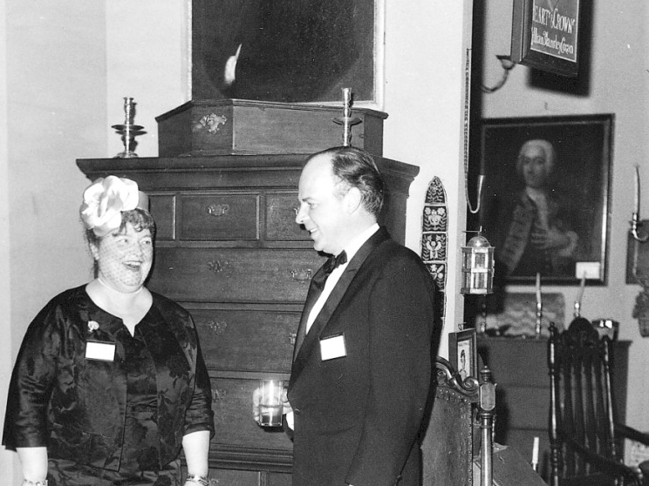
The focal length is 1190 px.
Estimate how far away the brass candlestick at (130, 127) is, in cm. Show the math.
Edge pixels: (123, 98), (135, 156)
Physical span ≈ 20.9 cm
Span in pixels = √((135 − 123)² + (156 − 98)²) = 59 px
Depth = focal length × physical span ÷ span in pixels = 1190 × 20.9 ÷ 59 = 421.5 cm
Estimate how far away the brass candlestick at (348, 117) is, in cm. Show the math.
Edge pixels: (348, 87), (344, 147)
Physical span ≈ 19.4 cm
Span in pixels = √((348 − 344)² + (147 − 87)²) = 60 px
Depth = focal length × physical span ÷ span in pixels = 1190 × 19.4 ÷ 60 = 384.8 cm
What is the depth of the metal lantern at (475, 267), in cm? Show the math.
Edge pixels: (478, 232), (477, 295)
Physical span ≈ 22.3 cm
Span in pixels = √((478 − 477)² + (295 − 232)²) = 63 px
Depth = focal length × physical span ÷ span in pixels = 1190 × 22.3 ÷ 63 = 421.2 cm
